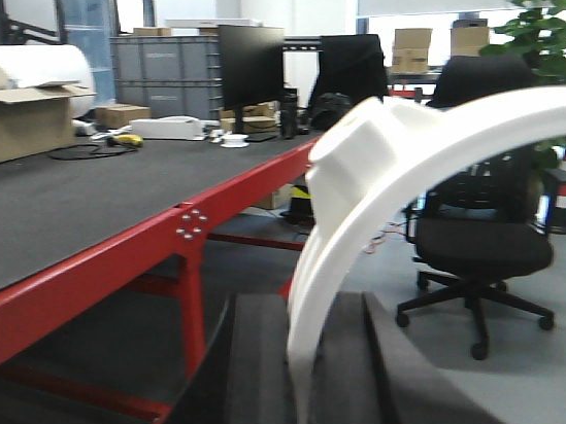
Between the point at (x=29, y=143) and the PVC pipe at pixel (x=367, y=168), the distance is 2.02 meters.
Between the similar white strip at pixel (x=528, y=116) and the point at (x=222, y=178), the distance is 1.44 meters.
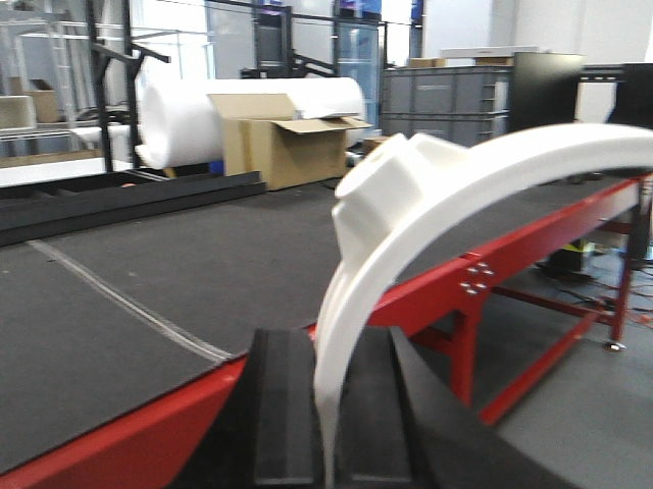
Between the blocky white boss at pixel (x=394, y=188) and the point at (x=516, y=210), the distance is 1.50 meters.
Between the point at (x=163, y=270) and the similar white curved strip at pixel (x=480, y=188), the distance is 1.07 meters.
